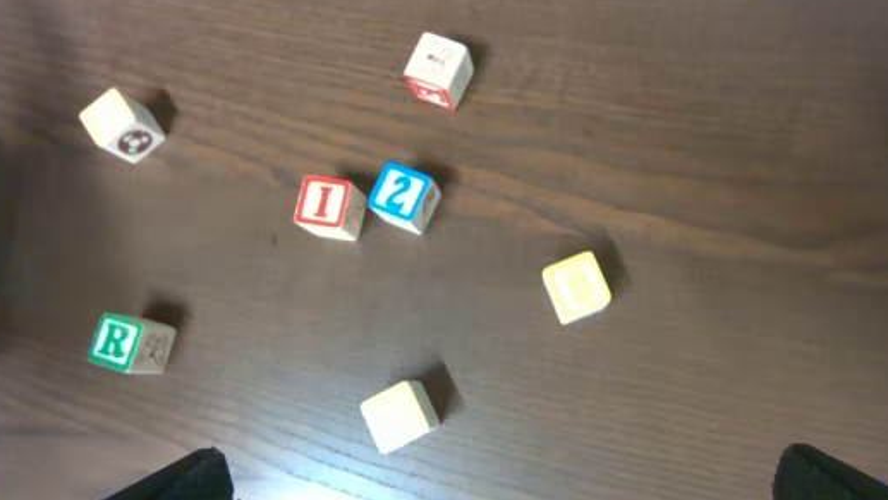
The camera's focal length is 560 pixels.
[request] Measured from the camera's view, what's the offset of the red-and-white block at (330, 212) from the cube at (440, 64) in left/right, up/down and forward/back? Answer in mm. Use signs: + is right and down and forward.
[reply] [-64, 90, -7]
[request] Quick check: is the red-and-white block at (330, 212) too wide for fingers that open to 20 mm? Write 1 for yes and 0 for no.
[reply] 1
